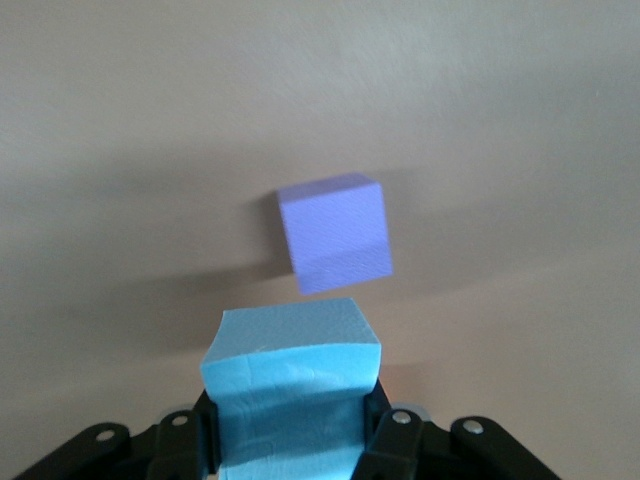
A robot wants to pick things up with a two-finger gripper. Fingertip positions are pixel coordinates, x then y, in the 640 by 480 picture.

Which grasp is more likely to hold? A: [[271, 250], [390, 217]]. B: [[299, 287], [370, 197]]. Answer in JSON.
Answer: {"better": "A", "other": "finger_hits_object"}

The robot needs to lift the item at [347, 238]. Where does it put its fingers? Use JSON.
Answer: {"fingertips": [[270, 241], [390, 215]]}

